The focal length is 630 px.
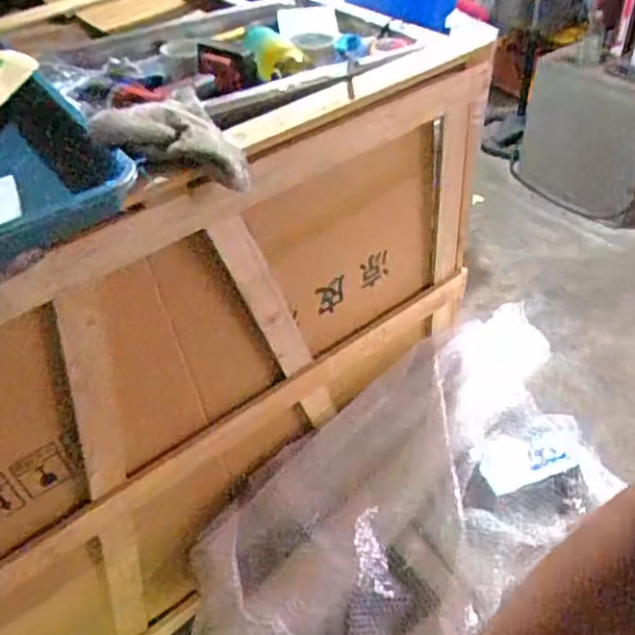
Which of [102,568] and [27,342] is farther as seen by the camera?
[102,568]

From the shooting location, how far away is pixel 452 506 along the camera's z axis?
115.6 centimetres

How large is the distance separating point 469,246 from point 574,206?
1.423 feet

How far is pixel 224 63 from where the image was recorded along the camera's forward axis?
927mm

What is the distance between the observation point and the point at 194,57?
3.318 ft

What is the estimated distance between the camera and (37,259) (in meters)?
0.704

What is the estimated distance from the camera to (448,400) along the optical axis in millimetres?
1353

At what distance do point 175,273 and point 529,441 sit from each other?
77.4 cm

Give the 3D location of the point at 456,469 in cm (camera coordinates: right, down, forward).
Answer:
(26.4, 28.7, 119.0)

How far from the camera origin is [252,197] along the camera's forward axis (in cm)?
86.2

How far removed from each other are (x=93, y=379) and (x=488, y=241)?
1.767 meters

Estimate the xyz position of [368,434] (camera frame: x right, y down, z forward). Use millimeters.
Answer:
(105, 238, 1276)

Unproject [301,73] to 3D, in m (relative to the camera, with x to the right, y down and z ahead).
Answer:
(-0.023, -0.351, 0.903)

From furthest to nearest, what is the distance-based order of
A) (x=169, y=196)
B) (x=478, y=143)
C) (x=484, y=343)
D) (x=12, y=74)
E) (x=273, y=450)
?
(x=478, y=143), (x=484, y=343), (x=273, y=450), (x=12, y=74), (x=169, y=196)

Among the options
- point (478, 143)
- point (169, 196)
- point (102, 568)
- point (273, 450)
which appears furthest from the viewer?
point (478, 143)

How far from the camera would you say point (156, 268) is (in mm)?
855

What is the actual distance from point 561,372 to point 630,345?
0.209 meters

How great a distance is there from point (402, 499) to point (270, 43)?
2.777ft

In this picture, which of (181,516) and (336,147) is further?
(181,516)

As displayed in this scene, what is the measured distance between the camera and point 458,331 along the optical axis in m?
1.391

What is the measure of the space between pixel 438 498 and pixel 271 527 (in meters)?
0.312

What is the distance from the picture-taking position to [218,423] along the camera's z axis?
3.628ft

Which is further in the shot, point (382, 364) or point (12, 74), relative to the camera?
point (382, 364)
